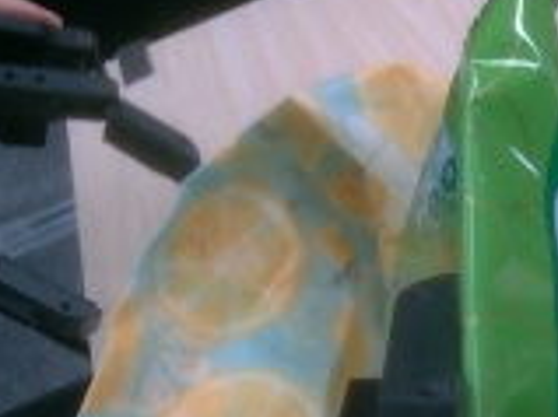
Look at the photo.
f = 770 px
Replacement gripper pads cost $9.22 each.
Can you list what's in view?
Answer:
There's a thin sheet or bag with a citrus print, a shiny green package, some black gripper or mechanical parts, a pale wood-look surface and a bit of someone's hand at the top left.
Could you estimate how far the spot at pixel (x=363, y=176) is from the camera?
Answer:
244 mm
Depth estimate for the spot at pixel (x=212, y=47), please.
Answer:
541 mm
Assess if the packet seen at (x=517, y=285) is at a larger distance from the camera than the spot at pixel (x=286, y=117).
Answer:
No
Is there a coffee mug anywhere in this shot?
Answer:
No, there's no coffee mug in view.
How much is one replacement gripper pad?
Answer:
$9.22 each
So which is further, the spot at pixel (x=163, y=373) or the spot at pixel (x=503, y=201)?
Answer:
The spot at pixel (x=163, y=373)
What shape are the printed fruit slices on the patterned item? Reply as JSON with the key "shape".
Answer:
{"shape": "round"}
